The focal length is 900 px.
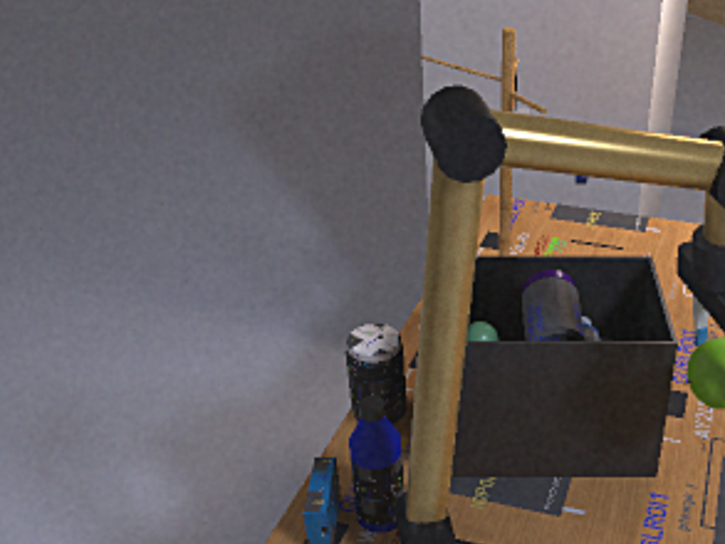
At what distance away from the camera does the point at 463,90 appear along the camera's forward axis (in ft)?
2.44

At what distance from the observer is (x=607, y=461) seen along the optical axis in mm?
1119

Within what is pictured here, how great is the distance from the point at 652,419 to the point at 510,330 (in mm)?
260

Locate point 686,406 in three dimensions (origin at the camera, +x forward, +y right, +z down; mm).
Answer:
(1236, 466, 194)

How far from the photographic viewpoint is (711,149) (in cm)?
76.4

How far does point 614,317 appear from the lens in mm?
1231

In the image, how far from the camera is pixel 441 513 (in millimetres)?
946

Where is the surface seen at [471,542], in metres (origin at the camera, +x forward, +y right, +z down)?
(1.065, 0.130, 0.329)

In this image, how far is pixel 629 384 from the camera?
3.443 feet

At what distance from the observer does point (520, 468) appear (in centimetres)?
114.1

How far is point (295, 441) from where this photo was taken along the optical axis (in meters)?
2.25

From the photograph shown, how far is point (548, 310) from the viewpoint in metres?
1.08

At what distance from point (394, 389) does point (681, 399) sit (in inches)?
16.59

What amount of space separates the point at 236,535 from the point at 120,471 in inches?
14.76

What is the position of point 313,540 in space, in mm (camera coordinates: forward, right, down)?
(1066, -58, 318)

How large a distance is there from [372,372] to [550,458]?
0.26 metres
